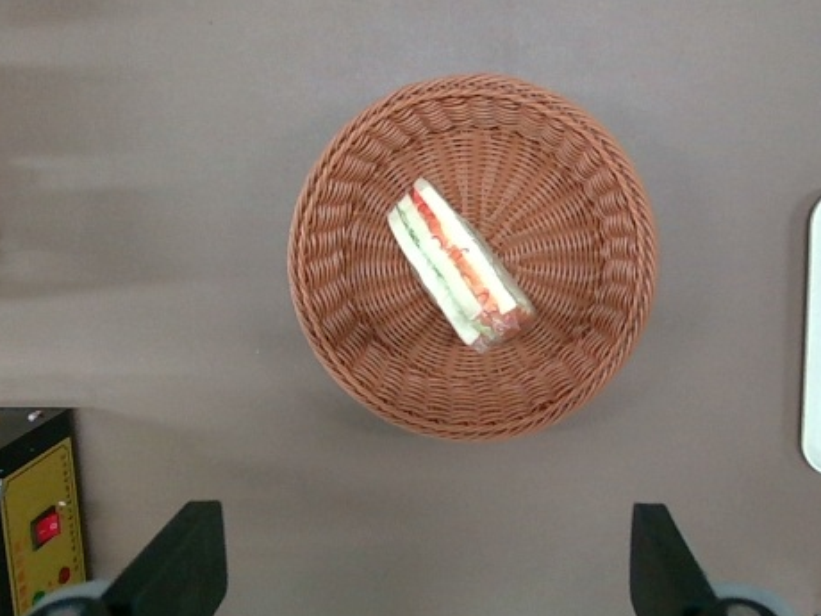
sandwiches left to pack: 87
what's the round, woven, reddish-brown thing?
a wicker basket

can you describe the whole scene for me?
a round brown wicker basket sits on a plain grey surface with a wrapped sandwich inside it. two dark gripper fingers poke in at the bottom, and there's a black and yellow box with a red switch at the lower left. the edge of something white shows on the right.

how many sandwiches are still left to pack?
87 sandwiches

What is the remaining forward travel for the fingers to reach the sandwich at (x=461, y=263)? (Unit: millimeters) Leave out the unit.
350

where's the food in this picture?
the wrapped sandwich is in the round wicker basket.

